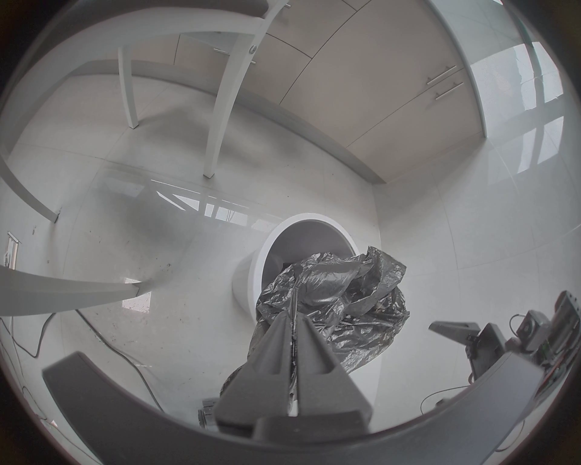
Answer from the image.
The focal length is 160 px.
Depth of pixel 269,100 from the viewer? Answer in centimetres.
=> 52.2 centimeters.
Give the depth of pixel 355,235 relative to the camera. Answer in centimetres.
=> 73.8 centimeters.
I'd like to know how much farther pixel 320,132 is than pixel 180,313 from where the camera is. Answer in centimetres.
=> 38.6 centimeters.
